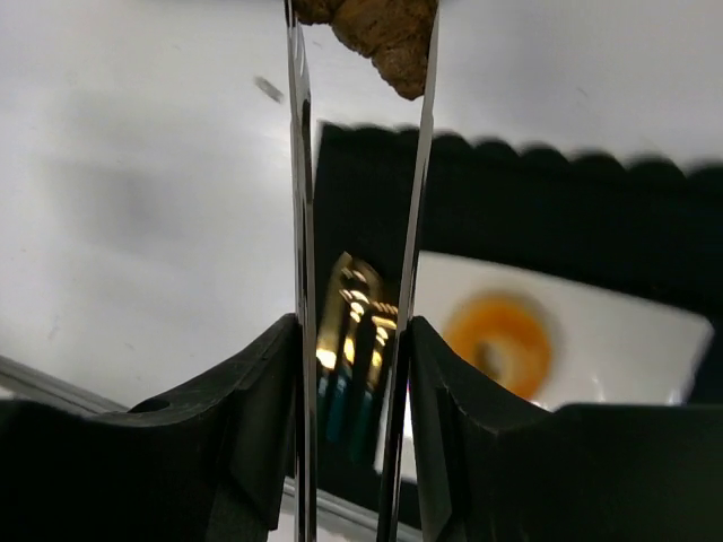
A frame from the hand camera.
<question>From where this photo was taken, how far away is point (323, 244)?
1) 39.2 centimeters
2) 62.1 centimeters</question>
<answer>1</answer>
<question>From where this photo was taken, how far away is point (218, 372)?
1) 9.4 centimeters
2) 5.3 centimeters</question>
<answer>1</answer>
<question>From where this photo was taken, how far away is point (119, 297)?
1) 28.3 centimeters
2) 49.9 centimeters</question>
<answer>2</answer>
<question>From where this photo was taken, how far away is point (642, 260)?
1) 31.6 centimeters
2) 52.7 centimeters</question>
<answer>1</answer>
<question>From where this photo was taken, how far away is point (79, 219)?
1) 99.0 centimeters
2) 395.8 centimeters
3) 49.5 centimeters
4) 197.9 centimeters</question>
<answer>3</answer>
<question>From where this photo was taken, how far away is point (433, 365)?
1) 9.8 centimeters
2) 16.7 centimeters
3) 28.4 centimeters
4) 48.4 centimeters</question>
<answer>1</answer>
